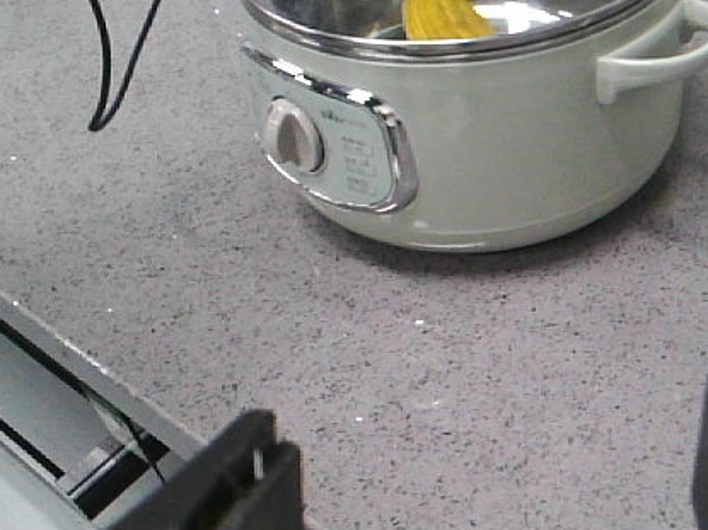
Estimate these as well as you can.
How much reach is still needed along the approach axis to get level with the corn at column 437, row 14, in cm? Around 39.8 centimetres to go.
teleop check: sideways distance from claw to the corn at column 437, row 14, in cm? 2.8 centimetres to the left.
